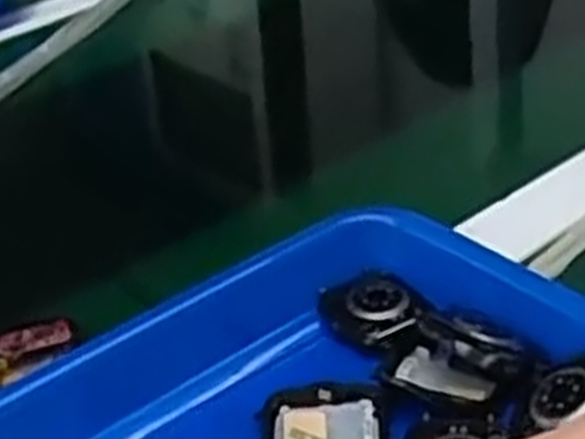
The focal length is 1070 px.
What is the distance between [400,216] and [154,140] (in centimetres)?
167.5

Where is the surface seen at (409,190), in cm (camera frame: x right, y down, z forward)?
(21.1, -5.2, 193.8)

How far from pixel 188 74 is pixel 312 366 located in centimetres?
164.5

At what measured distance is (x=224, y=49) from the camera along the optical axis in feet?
6.401

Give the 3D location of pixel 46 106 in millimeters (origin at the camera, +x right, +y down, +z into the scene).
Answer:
(-468, -215, 2048)

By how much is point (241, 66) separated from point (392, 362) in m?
1.601

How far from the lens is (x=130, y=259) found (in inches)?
87.07

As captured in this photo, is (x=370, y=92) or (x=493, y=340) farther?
(x=370, y=92)

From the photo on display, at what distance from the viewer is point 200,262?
2.208 m

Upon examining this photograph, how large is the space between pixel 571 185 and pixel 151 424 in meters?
0.258

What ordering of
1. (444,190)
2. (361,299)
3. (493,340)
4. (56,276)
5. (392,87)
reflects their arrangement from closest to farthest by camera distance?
1. (493,340)
2. (361,299)
3. (392,87)
4. (444,190)
5. (56,276)

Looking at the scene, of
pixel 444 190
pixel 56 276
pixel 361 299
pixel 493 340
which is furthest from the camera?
pixel 56 276

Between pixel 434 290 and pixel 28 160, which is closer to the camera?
pixel 434 290

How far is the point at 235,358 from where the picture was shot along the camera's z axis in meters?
0.426

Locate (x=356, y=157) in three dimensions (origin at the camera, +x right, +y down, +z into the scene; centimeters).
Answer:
(11.3, -11.1, 190.4)

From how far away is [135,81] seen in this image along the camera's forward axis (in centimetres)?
202.0

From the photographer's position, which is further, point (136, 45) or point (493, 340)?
point (136, 45)

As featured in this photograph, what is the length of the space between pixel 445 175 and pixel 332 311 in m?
1.481

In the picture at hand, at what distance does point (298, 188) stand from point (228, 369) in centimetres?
162.4

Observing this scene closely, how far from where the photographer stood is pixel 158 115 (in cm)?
206.0

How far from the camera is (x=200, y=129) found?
2.060 meters

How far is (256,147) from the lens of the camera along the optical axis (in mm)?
2032

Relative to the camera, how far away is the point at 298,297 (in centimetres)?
44.1
